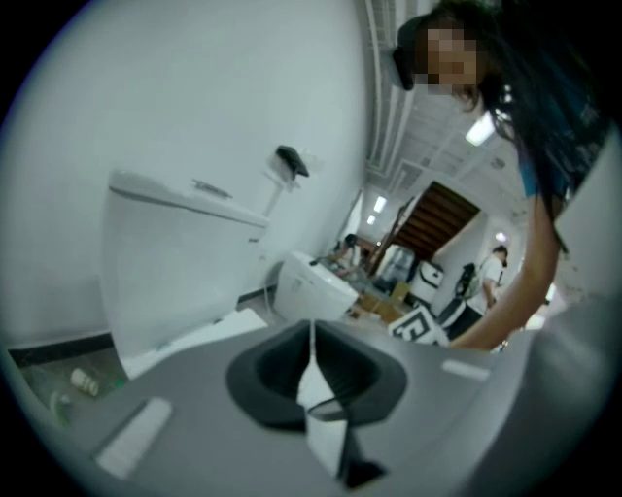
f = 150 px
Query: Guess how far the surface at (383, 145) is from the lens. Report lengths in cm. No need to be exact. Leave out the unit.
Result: 200
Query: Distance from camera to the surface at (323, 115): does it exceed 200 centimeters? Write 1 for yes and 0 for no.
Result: 0
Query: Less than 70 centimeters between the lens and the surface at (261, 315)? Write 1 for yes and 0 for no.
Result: 0
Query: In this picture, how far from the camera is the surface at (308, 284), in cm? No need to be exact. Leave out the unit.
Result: 108
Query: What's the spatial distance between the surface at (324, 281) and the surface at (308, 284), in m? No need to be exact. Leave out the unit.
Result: 0.12
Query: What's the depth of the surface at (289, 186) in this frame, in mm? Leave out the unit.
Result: 886
